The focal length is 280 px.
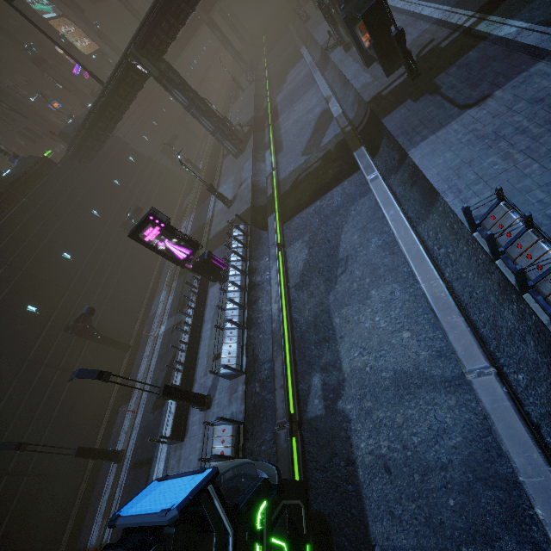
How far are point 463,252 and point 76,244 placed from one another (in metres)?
28.6

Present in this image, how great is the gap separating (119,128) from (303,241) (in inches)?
1354

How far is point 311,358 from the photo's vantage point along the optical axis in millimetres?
11688

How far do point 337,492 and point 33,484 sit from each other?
18.2m

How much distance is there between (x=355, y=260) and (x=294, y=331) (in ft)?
14.4

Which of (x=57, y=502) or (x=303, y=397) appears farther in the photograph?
(x=57, y=502)

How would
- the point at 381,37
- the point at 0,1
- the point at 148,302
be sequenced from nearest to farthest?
the point at 381,37 → the point at 148,302 → the point at 0,1

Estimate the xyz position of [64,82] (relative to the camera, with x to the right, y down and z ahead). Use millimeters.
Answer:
(-29489, -26966, 38438)

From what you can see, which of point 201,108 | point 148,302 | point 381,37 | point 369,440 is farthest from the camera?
point 201,108

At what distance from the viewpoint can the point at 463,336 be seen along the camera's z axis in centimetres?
770

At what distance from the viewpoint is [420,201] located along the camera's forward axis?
37.7 feet

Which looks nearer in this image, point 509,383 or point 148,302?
point 509,383

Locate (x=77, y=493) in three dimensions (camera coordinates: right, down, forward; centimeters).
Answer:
(-1228, 1357, 1712)

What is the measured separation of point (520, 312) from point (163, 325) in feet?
67.4

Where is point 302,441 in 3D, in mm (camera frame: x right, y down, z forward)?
(994, 6072, 10094)

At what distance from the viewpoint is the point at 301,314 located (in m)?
13.3

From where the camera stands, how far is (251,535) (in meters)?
5.84

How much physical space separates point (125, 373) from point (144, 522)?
18.6 m

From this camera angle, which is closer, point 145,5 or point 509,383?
point 509,383

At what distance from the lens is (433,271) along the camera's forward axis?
920cm

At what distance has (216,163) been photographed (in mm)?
34625

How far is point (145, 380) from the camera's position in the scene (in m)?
18.5

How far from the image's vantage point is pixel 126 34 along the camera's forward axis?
74.6 meters
